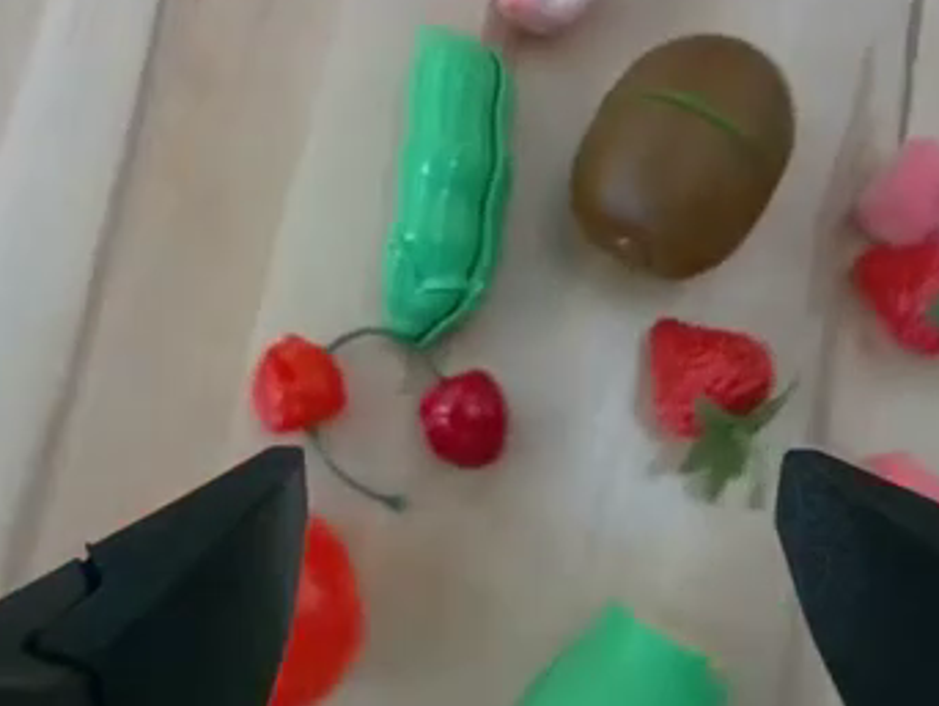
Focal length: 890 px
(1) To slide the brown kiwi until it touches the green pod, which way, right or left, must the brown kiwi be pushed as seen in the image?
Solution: Left.
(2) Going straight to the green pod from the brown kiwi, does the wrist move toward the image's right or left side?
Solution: Left.
